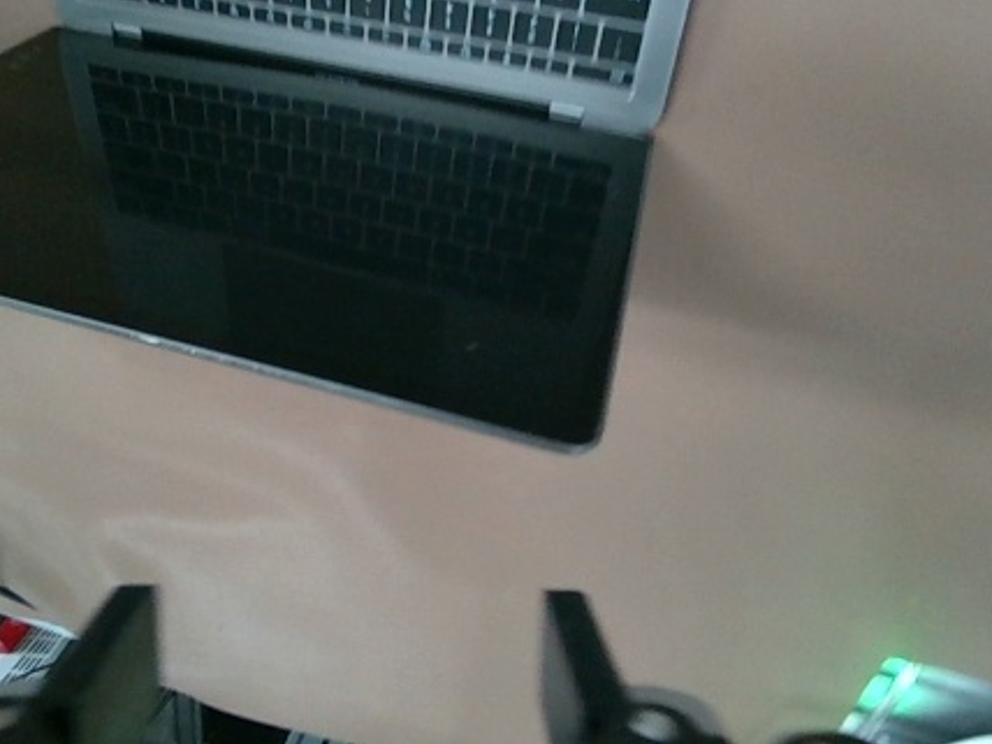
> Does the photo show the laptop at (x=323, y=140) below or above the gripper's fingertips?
above
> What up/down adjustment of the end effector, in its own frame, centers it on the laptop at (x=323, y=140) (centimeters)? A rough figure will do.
up by 10 centimeters
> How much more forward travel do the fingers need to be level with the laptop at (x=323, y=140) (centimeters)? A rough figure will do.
roughly 23 centimeters
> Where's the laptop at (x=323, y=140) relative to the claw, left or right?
left
